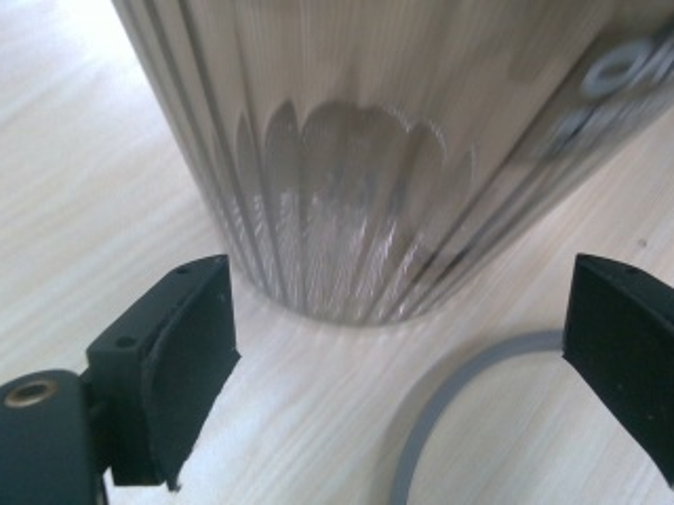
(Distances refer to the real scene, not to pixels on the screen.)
distance from the spot at pixel [523, 43] to the spot at pixel [603, 270] is roughly 4.5 centimetres
distance from the spot at pixel [249, 150] to the spot at pixel [60, 45] is roughly 28.7 centimetres
distance from the spot at pixel [359, 463] to the spot at pixel [445, 192] is roughly 15.9 centimetres
The spot at pixel [359, 463] is at a depth of 22.1 centimetres.
